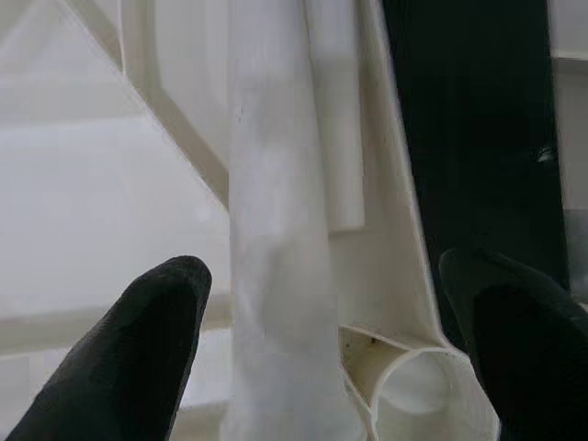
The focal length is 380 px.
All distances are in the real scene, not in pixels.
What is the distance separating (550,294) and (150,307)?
0.074 meters

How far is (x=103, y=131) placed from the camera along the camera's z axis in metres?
0.168

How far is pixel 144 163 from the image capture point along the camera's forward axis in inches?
6.58

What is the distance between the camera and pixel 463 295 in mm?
86

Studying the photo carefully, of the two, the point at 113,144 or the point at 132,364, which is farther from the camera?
the point at 113,144

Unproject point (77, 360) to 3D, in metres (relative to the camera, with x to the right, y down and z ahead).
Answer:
(-0.038, 0.023, 0.062)

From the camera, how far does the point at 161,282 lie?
7.8 centimetres

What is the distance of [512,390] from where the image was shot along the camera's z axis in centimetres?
7.2

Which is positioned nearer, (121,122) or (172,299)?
(172,299)

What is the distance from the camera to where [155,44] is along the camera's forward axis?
172 mm

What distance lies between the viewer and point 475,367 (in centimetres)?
8.4

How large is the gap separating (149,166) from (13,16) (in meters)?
0.092

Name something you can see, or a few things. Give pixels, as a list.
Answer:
- leg [275,277]

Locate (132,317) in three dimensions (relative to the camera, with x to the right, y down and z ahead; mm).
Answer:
(-31, 18, 67)

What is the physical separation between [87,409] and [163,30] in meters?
0.168

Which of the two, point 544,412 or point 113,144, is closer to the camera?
point 544,412

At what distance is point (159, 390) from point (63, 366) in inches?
0.65

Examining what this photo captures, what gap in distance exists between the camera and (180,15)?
172 mm
